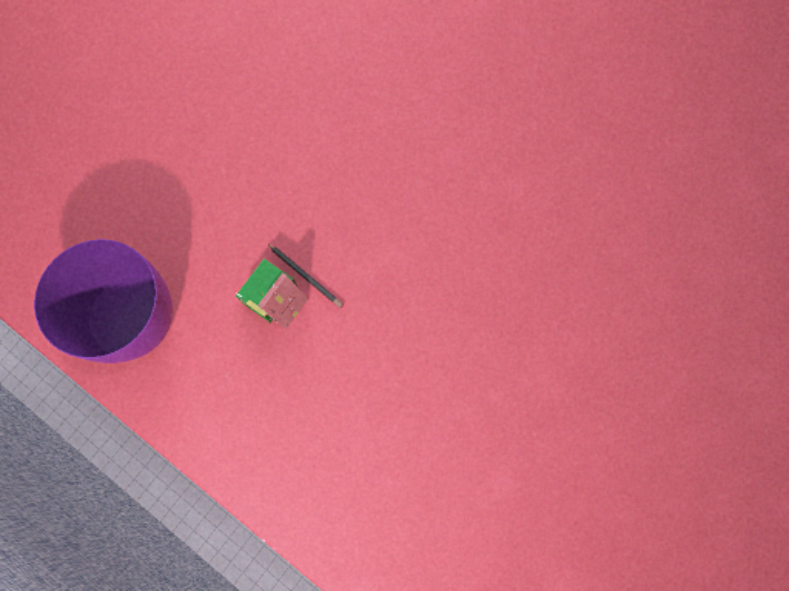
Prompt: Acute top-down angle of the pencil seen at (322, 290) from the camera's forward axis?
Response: about 47 degrees

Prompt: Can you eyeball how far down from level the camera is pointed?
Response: about 76 degrees

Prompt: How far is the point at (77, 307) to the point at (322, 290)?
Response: about 30 cm

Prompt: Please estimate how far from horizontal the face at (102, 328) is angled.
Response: about 0 degrees

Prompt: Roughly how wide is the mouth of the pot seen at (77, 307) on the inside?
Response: about 13 cm

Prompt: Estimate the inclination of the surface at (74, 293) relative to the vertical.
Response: about 12 degrees

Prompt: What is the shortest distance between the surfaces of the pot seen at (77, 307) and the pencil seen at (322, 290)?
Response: about 13 cm

